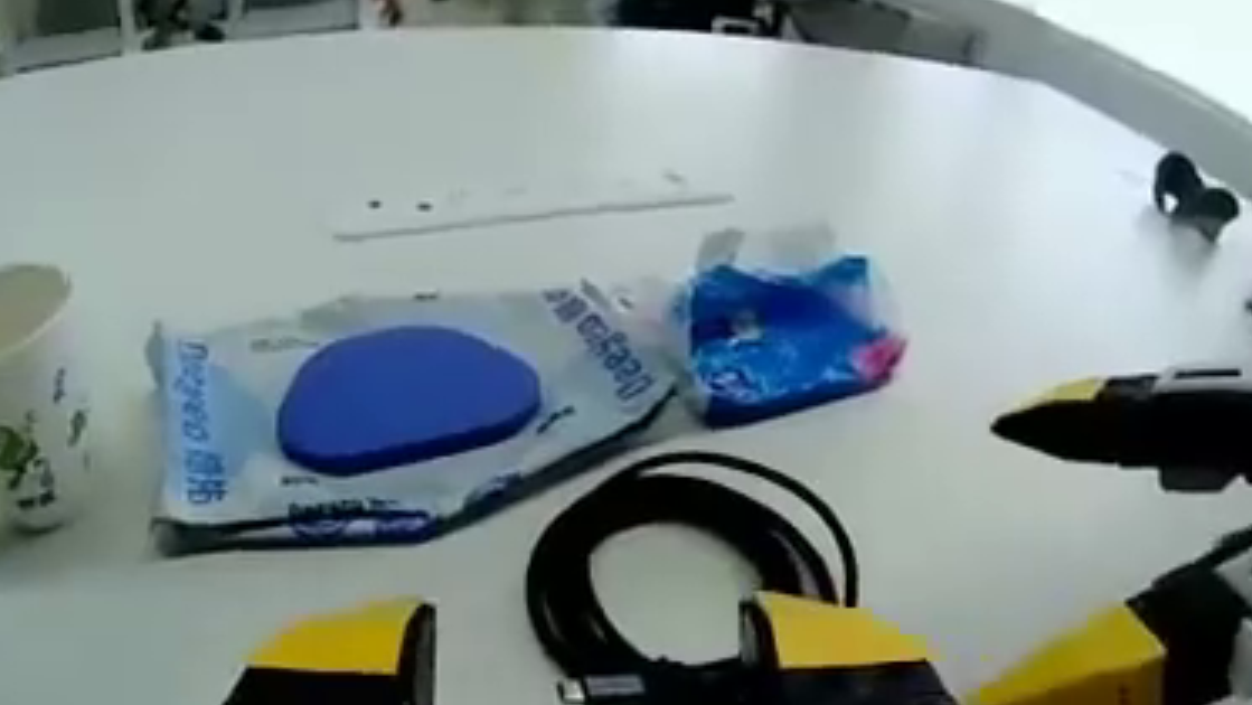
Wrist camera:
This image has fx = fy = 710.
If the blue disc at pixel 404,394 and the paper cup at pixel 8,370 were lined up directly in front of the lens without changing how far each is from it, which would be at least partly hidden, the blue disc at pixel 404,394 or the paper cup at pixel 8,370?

the blue disc

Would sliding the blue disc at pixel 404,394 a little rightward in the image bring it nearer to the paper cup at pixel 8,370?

no

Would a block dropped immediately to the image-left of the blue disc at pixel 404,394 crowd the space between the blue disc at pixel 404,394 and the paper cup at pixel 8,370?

yes

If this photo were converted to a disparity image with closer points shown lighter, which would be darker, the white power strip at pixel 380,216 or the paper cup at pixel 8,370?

the white power strip

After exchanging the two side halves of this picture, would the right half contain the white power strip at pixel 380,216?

yes

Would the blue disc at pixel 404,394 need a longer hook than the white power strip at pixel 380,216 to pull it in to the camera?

no

